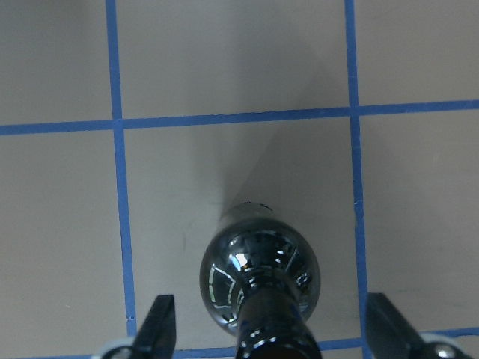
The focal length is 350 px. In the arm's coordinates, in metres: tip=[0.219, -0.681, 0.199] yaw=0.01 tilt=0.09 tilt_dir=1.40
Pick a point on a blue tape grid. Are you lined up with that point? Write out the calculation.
Blue tape grid: pixel (117, 125)
Where the gripper would land: (268, 304)
Gap right in the image ≈ -0.134 m
Gap up in the image ≈ 0.111 m
Image right, in the arm's axes = (cos(yaw), sin(yaw)) = (cos(0.01), sin(0.01)) = (1.000, 0.010)
Image up, in the arm's axes = (-sin(yaw), cos(yaw)) = (-0.010, 1.000)
Move = gap right × image right + gap up × image up = -0.134 × (1.000, 0.010) + 0.111 × (-0.010, 1.000) = (-0.135, 0.110) m
New position = tip + move = (0.219, -0.681) + (-0.135, 0.110) = (0.084, -0.571) m
Distance to move = √((-0.135)² + 0.110²) = 0.174 m
Lined up (within 0.02 m)? 0.174 ≥ 0.02, so no
